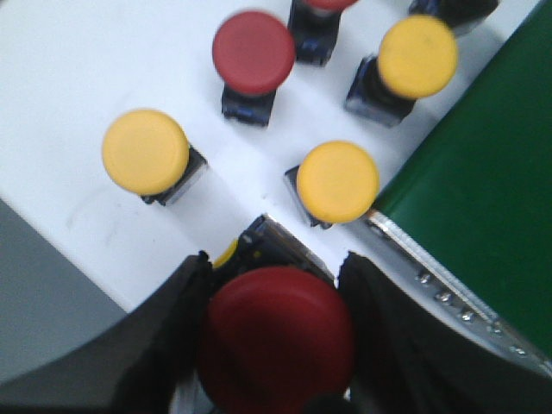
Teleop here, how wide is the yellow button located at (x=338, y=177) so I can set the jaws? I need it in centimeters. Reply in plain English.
The yellow button located at (x=338, y=177) is approximately 4 centimeters in width.

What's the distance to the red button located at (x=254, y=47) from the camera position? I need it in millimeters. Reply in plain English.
Measured from the camera, the red button located at (x=254, y=47) is 196 millimeters away.

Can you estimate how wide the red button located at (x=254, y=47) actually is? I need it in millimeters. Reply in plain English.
A gripper closing on the red button located at (x=254, y=47) needs an opening of about 38 millimeters.

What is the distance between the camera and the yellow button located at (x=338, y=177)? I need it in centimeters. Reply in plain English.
Looking through the camera, the yellow button located at (x=338, y=177) is about 20 centimeters away.

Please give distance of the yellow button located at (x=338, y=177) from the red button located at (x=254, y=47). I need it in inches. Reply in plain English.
The red button located at (x=254, y=47) lies at a distance from the yellow button located at (x=338, y=177) of about 3 inches.

